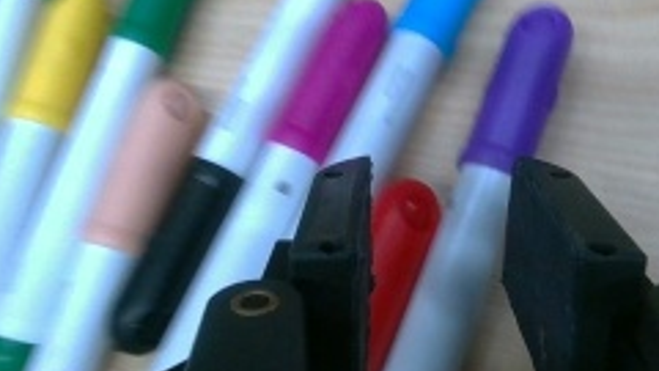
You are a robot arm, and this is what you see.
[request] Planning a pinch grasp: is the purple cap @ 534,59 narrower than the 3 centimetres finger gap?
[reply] Yes.
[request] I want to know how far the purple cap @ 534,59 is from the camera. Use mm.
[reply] 142 millimetres.
